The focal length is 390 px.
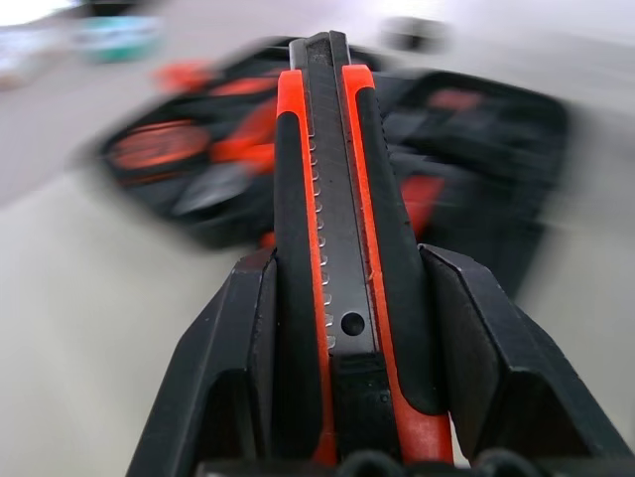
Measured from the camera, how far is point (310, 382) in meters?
0.072

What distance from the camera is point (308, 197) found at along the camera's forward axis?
9.4cm

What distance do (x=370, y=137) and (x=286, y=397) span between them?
66mm

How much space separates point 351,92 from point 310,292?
0.062 meters

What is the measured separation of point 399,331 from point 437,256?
18 millimetres

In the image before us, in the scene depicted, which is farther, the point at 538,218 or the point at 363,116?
the point at 538,218

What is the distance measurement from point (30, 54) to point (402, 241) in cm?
48.2

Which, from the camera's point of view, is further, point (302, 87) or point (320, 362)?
point (302, 87)

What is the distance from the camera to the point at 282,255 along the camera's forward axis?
0.086 meters

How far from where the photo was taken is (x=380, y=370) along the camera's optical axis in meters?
0.071

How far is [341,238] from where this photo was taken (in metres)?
0.087

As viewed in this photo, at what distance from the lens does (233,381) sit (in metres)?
0.056

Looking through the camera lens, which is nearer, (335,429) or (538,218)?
(335,429)

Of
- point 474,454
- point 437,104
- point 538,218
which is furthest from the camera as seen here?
point 437,104

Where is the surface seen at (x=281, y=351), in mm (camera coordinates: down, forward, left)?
(21, 76, 7)

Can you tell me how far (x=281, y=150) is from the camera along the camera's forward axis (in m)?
0.103

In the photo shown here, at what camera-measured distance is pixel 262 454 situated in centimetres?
6.2

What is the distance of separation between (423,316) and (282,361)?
28mm

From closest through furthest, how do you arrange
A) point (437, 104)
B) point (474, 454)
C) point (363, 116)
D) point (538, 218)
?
point (474, 454) → point (363, 116) → point (538, 218) → point (437, 104)

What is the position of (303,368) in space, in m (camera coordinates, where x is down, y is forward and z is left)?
(0.024, 0.073, 0.002)

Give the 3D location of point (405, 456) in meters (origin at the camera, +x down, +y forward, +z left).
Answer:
(0.036, 0.066, -0.015)

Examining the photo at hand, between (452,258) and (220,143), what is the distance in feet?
0.729

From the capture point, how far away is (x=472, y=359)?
0.062 meters
